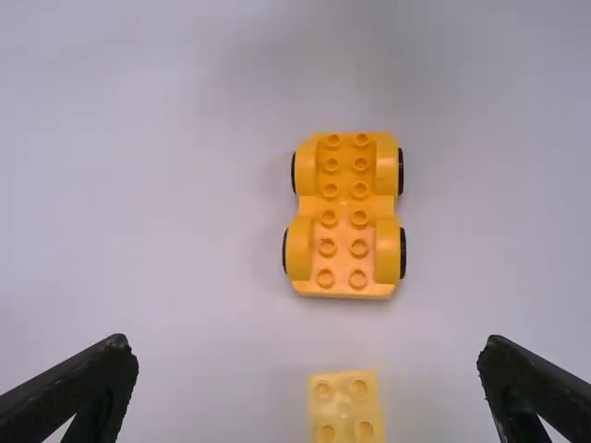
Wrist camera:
the yellow plastic brick at x=345, y=414 relative offset (hand frame) - 18 mm right, then 68 mm down, then 32 mm forward
